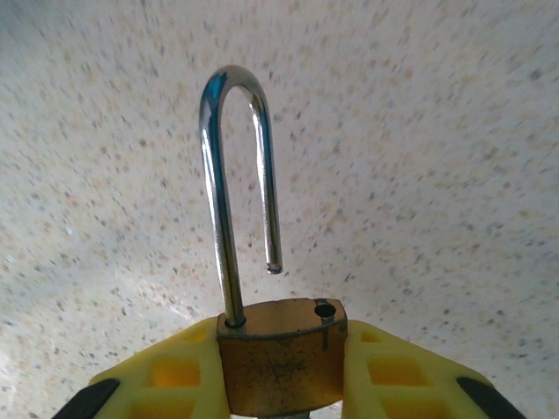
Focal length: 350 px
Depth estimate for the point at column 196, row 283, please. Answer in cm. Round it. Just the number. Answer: 17
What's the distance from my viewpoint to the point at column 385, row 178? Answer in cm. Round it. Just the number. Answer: 15
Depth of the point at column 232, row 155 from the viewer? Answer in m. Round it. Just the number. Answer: 0.17
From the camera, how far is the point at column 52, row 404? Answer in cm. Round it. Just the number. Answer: 18
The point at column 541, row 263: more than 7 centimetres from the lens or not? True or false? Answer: true
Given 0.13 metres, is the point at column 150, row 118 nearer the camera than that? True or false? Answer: false
